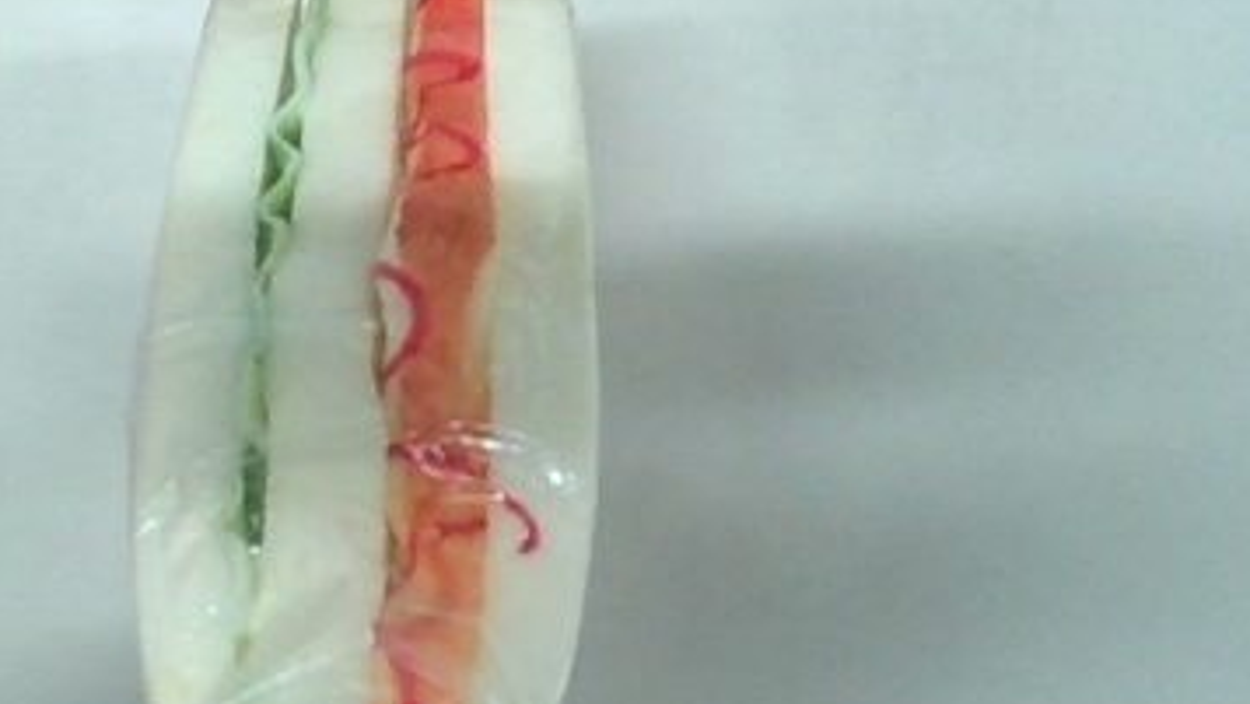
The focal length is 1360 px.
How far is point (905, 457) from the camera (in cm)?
26.6
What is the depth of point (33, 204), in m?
0.254
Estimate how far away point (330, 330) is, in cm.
14.3
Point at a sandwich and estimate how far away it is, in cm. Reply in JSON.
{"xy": [369, 474], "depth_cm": 13.5}
